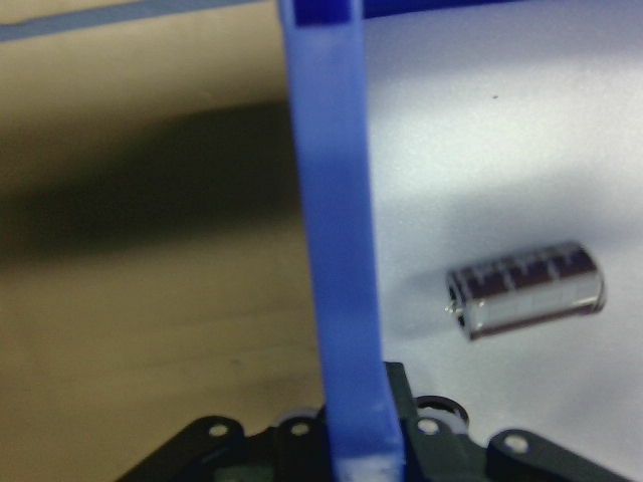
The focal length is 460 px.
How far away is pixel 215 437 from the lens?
10.8 cm

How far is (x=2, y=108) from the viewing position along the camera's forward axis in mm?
202

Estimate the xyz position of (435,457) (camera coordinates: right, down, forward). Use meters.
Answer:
(0.023, 0.046, 0.099)

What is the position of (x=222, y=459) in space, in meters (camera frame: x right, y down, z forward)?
(-0.023, 0.049, 0.104)

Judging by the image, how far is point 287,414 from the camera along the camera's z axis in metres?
0.12

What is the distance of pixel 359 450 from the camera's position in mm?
99

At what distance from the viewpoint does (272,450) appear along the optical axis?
10.6cm

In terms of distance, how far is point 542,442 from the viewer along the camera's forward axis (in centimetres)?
10.4

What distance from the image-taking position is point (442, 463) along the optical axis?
0.319ft

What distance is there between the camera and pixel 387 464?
100 millimetres

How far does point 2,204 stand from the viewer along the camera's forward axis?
0.22 metres
